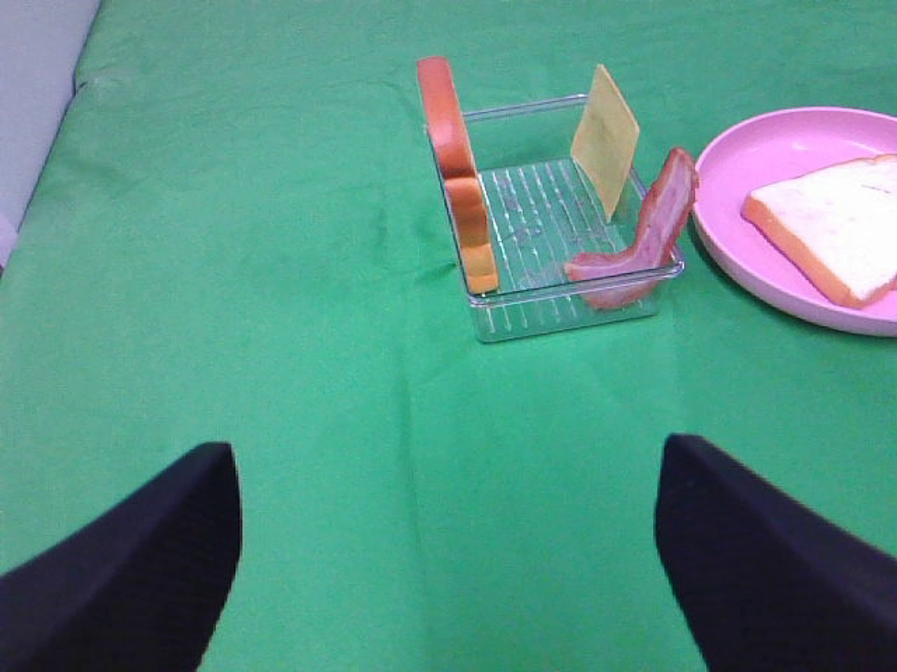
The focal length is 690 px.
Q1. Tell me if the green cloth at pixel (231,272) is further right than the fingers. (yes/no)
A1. no

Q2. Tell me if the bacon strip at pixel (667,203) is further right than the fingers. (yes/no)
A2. yes

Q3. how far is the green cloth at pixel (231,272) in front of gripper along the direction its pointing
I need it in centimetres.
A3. Approx. 38.2 cm.

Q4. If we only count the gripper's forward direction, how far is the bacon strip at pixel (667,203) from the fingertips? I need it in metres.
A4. Close to 0.317 m.

